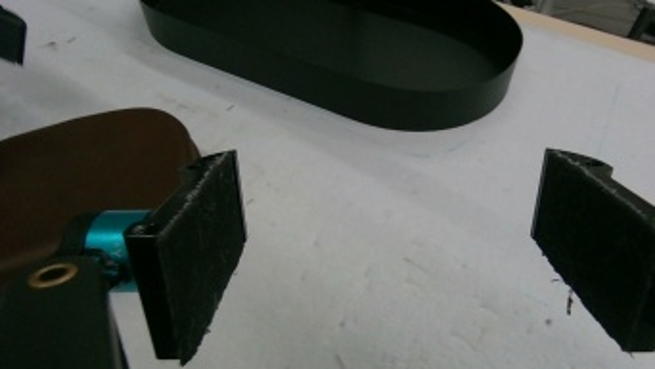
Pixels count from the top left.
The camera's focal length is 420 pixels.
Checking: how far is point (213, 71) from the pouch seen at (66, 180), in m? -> 0.129 metres
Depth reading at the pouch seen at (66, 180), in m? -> 0.203 metres
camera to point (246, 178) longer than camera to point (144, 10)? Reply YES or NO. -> NO
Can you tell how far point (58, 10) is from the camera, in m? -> 0.361 metres
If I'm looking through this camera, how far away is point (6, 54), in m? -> 0.226 metres
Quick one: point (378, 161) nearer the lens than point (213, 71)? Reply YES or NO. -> YES
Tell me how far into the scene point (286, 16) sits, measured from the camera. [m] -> 0.353 metres
